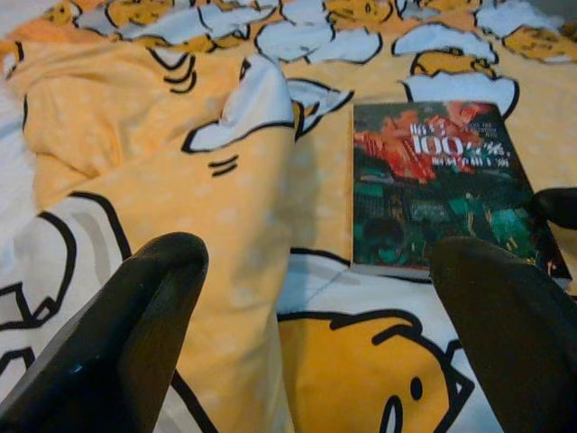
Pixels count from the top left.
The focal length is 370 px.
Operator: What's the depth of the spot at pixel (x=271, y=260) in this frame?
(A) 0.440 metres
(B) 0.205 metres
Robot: (B) 0.205 metres
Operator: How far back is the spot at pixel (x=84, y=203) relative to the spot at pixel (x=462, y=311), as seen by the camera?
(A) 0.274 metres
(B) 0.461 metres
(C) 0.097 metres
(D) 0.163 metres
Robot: (D) 0.163 metres
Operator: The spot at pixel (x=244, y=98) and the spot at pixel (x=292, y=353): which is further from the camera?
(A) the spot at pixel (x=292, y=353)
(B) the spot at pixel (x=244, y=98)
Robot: (B) the spot at pixel (x=244, y=98)
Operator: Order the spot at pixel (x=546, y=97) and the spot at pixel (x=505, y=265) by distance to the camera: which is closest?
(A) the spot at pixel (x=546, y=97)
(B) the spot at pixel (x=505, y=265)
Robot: (B) the spot at pixel (x=505, y=265)
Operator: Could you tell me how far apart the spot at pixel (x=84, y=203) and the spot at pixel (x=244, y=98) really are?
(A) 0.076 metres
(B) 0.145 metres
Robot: (B) 0.145 metres
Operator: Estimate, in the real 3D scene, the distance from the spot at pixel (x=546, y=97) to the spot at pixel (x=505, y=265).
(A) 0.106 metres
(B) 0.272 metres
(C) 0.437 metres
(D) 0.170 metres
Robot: (C) 0.437 metres
